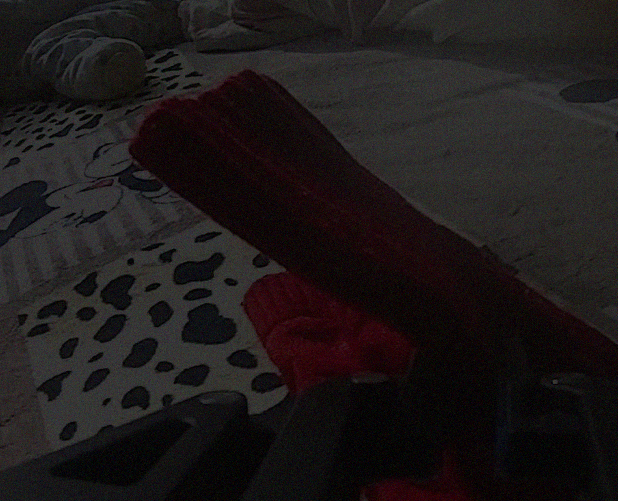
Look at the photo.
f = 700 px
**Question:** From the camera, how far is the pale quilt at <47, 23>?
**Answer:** 106.8 cm

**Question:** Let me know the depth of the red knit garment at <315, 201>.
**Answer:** 12.3 cm

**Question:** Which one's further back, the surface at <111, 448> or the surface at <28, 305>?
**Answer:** the surface at <28, 305>

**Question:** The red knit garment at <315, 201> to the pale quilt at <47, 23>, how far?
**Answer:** 110.8 cm

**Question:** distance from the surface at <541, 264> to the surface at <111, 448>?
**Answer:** 38.2 cm

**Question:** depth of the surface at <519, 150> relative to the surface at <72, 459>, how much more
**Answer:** 46.5 cm

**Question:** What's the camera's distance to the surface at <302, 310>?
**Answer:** 39.5 cm

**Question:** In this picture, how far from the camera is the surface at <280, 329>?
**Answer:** 38.9 cm

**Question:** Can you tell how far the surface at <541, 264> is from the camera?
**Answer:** 42.6 cm

